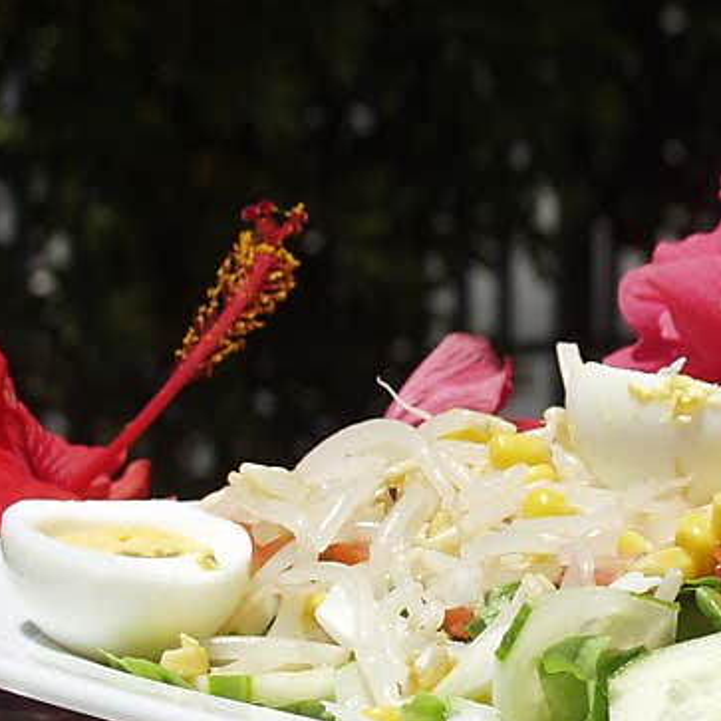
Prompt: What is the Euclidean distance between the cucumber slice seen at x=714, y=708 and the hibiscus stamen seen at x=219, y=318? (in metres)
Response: That's roughly 0.184 m.

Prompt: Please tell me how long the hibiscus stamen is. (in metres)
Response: It's 0.073 m long.

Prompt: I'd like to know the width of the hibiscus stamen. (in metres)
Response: About 0.011 m across.

